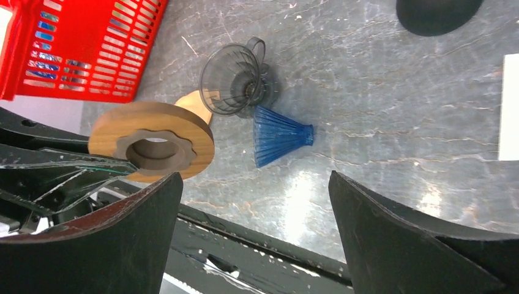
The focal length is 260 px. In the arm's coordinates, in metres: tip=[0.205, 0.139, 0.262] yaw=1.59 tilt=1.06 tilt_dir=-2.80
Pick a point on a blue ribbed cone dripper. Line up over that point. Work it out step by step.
Blue ribbed cone dripper: pixel (281, 135)
Going straight down, the gripper lands at: (346, 173)
Gap right in the image ≈ -0.072 m
Gap up in the image ≈ 0.052 m
Image right, in the arm's axes = (cos(yaw), sin(yaw)) = (cos(1.59), sin(1.59)) = (-0.019, 1.000)
Image up, in the arm's axes = (-sin(yaw), cos(yaw)) = (-1.000, -0.019)
Move = gap right · image right + gap up · image up = -0.072 · (-0.019, 1.000) + 0.052 · (-1.000, -0.019) = (-0.051, -0.073) m
Goal = tip + move = (0.205, 0.139) + (-0.051, -0.073) = (0.154, 0.066) m
Length of the move = √((-0.051)² + (-0.073)²) = 0.089 m
Lined up to begin with (within 0.02 m)? 0.089 ≥ 0.02, so no
